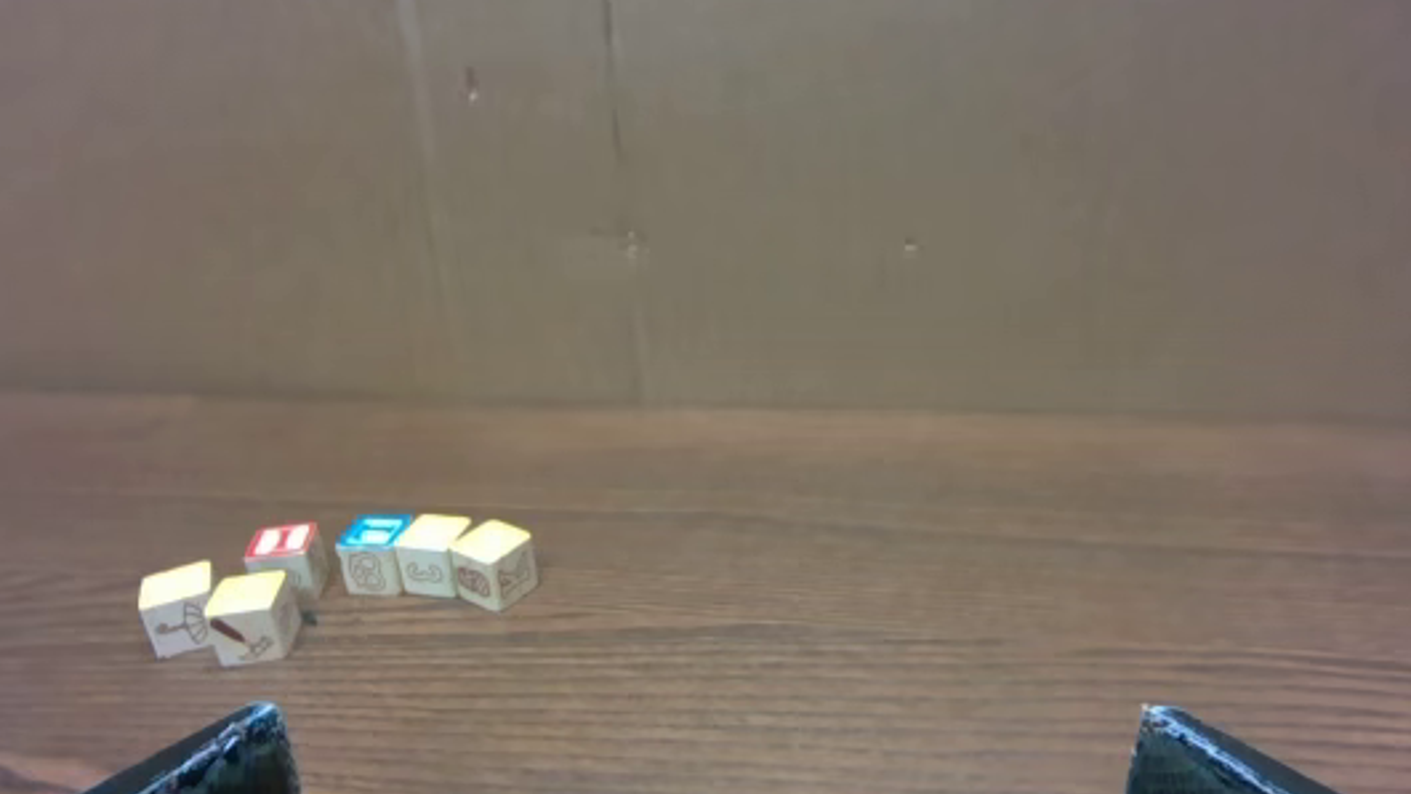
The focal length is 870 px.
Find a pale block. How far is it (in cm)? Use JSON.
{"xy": [254, 611], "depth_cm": 39.2}
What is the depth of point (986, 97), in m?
0.525
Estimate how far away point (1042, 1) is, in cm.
49.9
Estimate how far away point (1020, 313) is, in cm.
57.6
